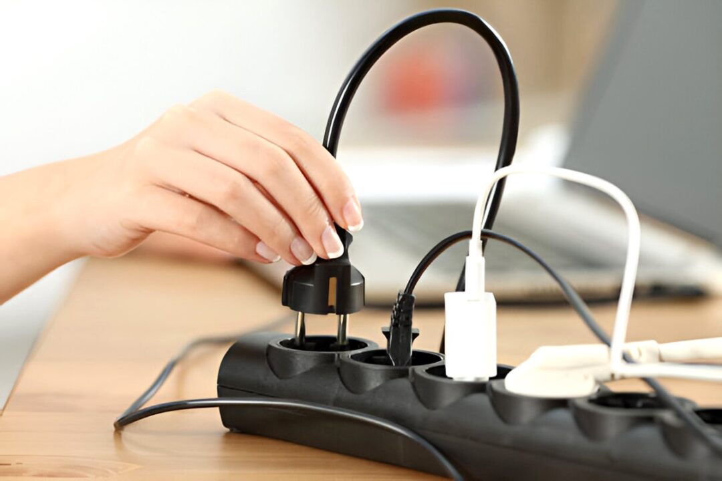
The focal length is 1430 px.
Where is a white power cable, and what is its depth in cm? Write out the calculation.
Position in the image: (630, 247)
Endpoints: (516, 165), (632, 296)
Span in pixels = √((632 − 516)² + (296 − 165)²) = 175 px
Real span ≈ 8.0 cm
Depth = focal length × real span ÷ span in pixels = 1430 × 8.0 ÷ 175 = 65.4 cm
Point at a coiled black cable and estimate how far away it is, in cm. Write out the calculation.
Position in the image: (410, 28)
Endpoints: (358, 61), (518, 112)
Span in pixels = √((518 − 358)² + (112 − 61)²) = 168 px
Real span ≈ 9.3 cm
Depth = focal length × real span ÷ span in pixels = 1430 × 9.3 ÷ 168 = 79.2 cm
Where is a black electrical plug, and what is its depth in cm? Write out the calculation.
Position in the image: (325, 290)
Endpoints: (297, 344), (351, 236)
Span in pixels = √((351 − 297)² + (344 − 236)²) = 121 px
Real span ≈ 6.5 cm
Depth = focal length × real span ÷ span in pixels = 1430 × 6.5 ÷ 121 = 76.8 cm
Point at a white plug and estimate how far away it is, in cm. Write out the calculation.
Position in the image: (471, 325)
Endpoints: (468, 379), (472, 239)
Span in pixels = √((472 − 468)² + (379 − 239)²) = 140 px
Real span ≈ 6.9 cm
Depth = focal length × real span ÷ span in pixels = 1430 × 6.9 ÷ 140 = 70.5 cm
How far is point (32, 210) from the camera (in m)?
1.092
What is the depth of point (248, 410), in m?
0.766
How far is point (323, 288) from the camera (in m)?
0.760
